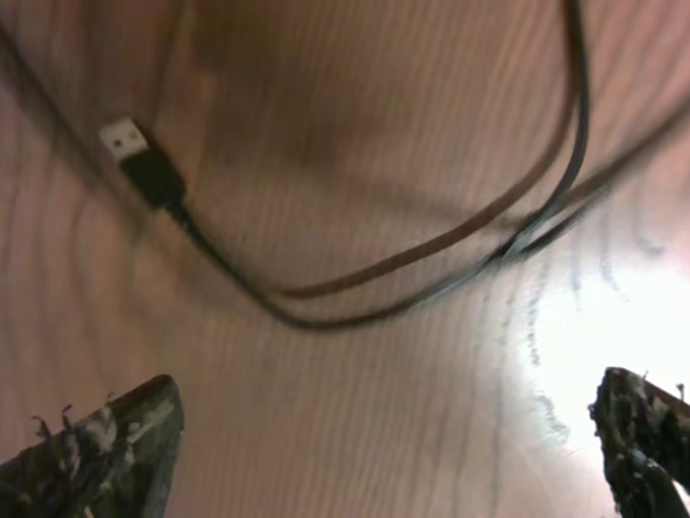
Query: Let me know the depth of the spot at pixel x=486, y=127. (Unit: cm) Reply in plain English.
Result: The range from the camera to the spot at pixel x=486, y=127 is 17.6 cm.
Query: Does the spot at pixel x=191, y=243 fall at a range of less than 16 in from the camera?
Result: Yes
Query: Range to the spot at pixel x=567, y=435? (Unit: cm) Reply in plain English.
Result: The distance between the lens and the spot at pixel x=567, y=435 is 20.5 cm.
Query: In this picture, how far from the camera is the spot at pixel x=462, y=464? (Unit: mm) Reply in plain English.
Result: The distance from the camera to the spot at pixel x=462, y=464 is 215 mm.
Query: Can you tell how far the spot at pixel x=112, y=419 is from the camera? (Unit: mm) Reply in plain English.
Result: The camera is separated from the spot at pixel x=112, y=419 by 82 mm.
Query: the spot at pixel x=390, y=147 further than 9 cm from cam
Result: Yes
